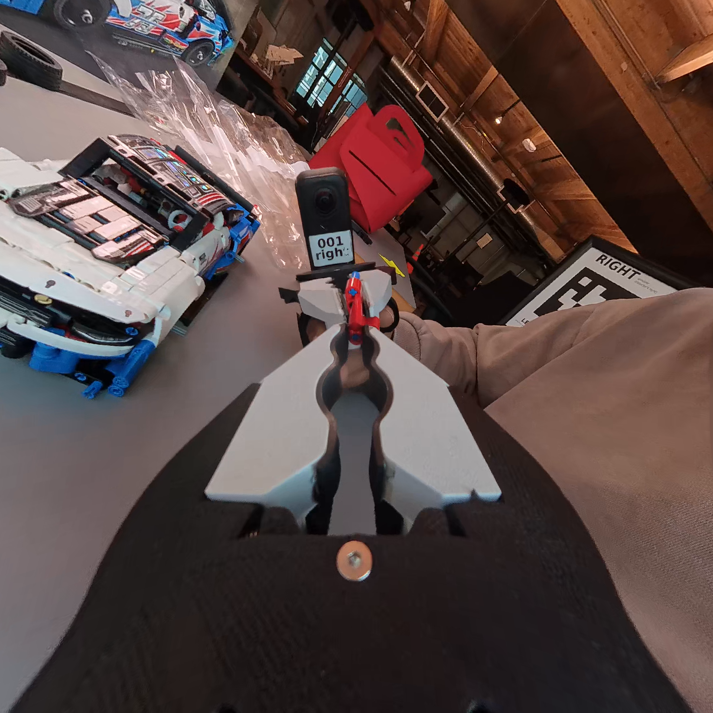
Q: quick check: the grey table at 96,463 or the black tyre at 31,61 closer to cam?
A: grey table
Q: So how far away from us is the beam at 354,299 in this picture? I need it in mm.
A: 146
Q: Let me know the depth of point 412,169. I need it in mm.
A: 921
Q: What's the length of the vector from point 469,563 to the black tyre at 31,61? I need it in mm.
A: 520
